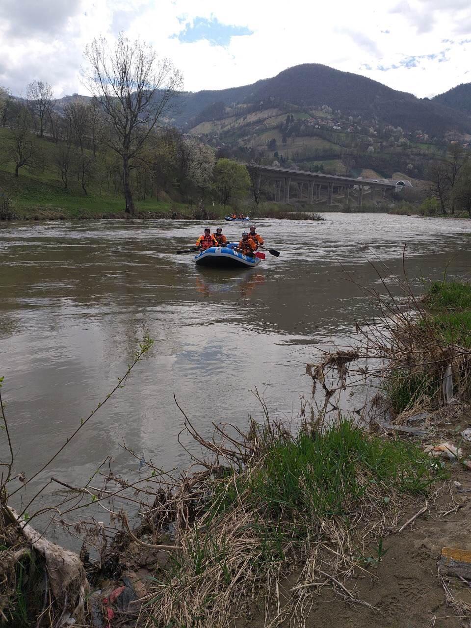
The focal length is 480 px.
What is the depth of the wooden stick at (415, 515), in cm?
263.1
